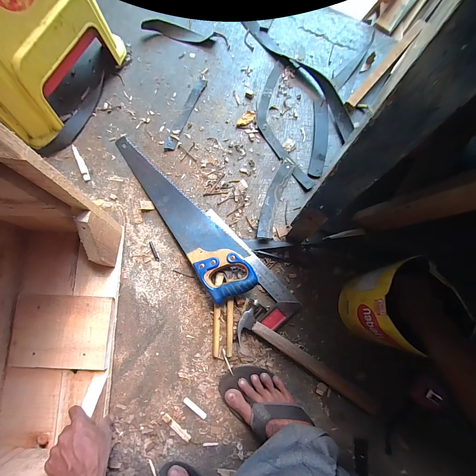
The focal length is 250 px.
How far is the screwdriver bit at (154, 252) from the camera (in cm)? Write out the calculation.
Opposite edges: (150, 240), (159, 262)
Physical size ~ 5.4 cm
Size in pixels = sqrt((159 - 150)**2 + (262 - 240)**2) = 24 px
Distance from the camera = focal length * physical size / size in pixels = 250 * 5.4 / 24 = 56.2 cm
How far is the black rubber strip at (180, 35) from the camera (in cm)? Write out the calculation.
Opposite edges: (141, 23), (229, 43)
Physical size ~ 24.6 cm
Size in pixels = sqrt((229 - 141)**2 + (43 - 23)**2) = 90 px
Distance from the camera = focal length * physical size / size in pixels = 250 * 24.6 / 90 = 68.3 cm
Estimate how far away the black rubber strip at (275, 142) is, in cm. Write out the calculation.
Opposite edges: (273, 68), (308, 191)
Physical size ~ 32.2 cm
Size in pixels = sqrt((308 - 273)**2 + (191 - 68)**2) = 128 px
Distance from the camera = focal length * physical size / size in pixels = 250 * 32.2 / 128 = 62.9 cm
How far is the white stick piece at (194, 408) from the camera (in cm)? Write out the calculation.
Opposite edges: (183, 398), (206, 418)
Physical size ~ 6.5 cm
Size in pixels = sqrt((206 - 183)**2 + (418 - 398)**2) = 30 px
Distance from the camera = focal length * physical size / size in pixels = 250 * 6.5 / 30 = 54.2 cm
